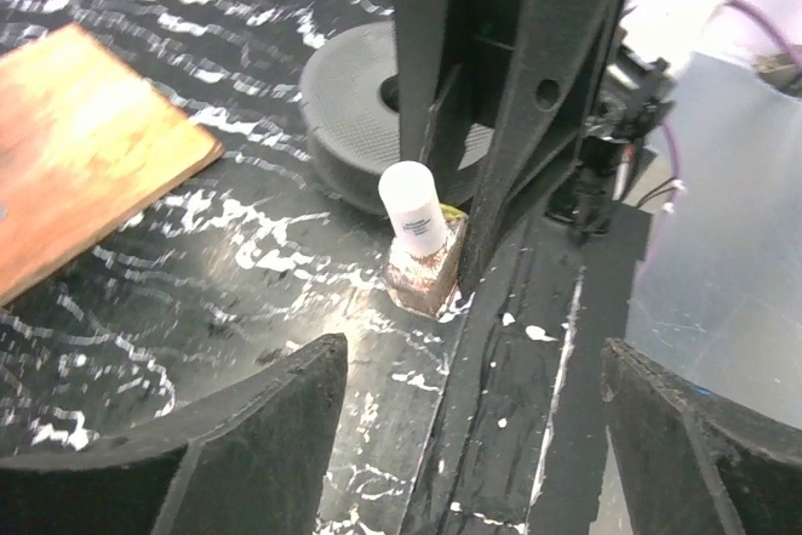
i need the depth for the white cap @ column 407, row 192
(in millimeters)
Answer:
143
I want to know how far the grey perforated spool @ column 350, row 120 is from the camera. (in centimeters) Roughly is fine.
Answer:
47
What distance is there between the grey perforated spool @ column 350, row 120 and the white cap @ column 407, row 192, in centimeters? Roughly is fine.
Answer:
37
